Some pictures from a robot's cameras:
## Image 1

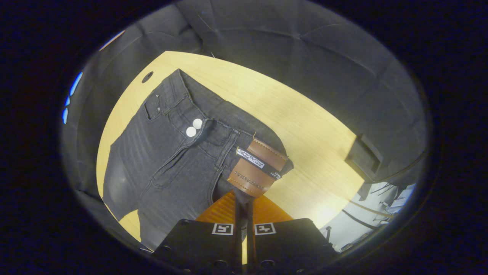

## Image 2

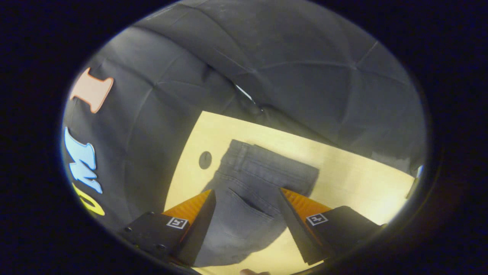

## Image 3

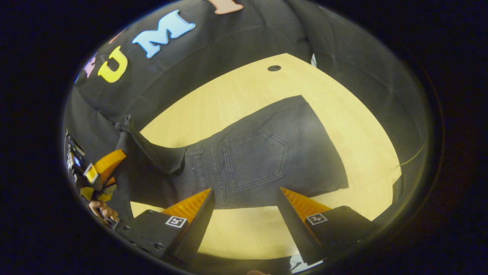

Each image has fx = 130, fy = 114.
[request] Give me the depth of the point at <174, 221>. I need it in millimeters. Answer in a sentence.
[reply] The camera sees the point at <174, 221> at a depth of 62 mm.
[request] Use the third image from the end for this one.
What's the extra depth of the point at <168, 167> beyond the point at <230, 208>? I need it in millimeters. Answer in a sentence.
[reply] Taking the point at <230, 208> as the reference, the point at <168, 167> is farther away by 74 mm.
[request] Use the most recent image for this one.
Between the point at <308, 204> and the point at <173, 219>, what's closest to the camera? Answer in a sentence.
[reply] Of the two, the point at <308, 204> and the point at <173, 219>, the one nearest the camera is the point at <173, 219>.
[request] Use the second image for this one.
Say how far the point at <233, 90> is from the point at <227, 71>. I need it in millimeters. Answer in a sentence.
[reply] The point at <227, 71> lies at a distance from the point at <233, 90> of about 142 mm.
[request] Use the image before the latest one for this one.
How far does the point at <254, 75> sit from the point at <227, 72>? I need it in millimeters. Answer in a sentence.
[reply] As the crow flies, the point at <227, 72> to the point at <254, 75> is 109 mm.
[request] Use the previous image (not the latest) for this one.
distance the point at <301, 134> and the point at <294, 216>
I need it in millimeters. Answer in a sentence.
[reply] Going straight from the point at <301, 134> to the point at <294, 216> covers 703 mm.
